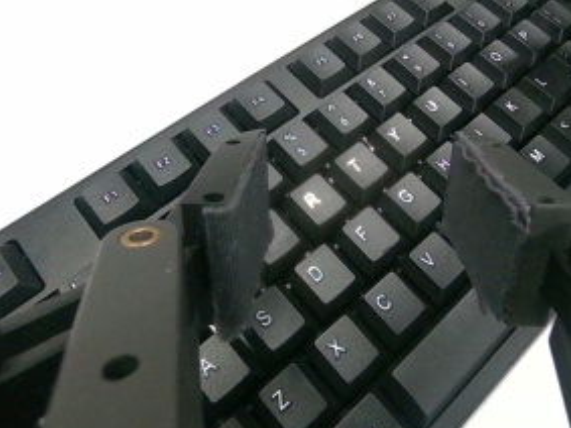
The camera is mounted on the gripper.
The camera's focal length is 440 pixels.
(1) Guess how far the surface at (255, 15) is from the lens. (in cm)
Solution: About 20.1 centimetres.
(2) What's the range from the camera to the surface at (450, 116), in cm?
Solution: Around 14.7 centimetres.
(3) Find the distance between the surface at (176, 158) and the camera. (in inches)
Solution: It's about 5.6 inches away.
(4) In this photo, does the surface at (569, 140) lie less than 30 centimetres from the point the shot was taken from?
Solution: Yes
